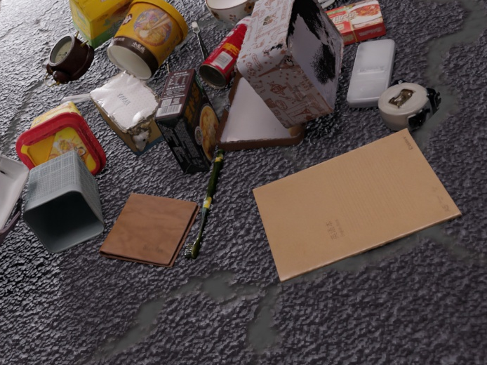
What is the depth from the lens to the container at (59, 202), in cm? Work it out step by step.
Edges: (44, 162), (79, 244)
Real size across the view ≈ 12.8 cm
Apparent size = √((79 − 44)² + (244 − 162)²) = 89 px
Focal length ≈ 640 px
Distance = focal length × real size ÷ apparent size = 640 × 12.8 ÷ 89 = 92.0 cm
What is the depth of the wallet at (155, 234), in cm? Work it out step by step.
Edges: (100, 252), (198, 205)
Real size across the view ≈ 14.5 cm
Apparent size = √((198 − 100)² + (252 − 205)²) = 109 px
Distance = focal length × real size ÷ apparent size = 640 × 14.5 ÷ 109 = 85.1 cm
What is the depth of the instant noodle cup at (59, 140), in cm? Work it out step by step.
Edges: (15, 148), (103, 148)
Real size across the view ≈ 14.0 cm
Apparent size = 103 − 15 = 88 px
Distance = focal length × real size ÷ apparent size = 640 × 14.0 ÷ 88 = 101.8 cm
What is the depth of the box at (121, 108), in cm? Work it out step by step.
Edges: (111, 78), (155, 144)
Real size across the view ≈ 13.1 cm
Apparent size = √((155 − 111)² + (144 − 78)²) = 79 px
Distance = focal length × real size ÷ apparent size = 640 × 13.1 ÷ 79 = 106.1 cm
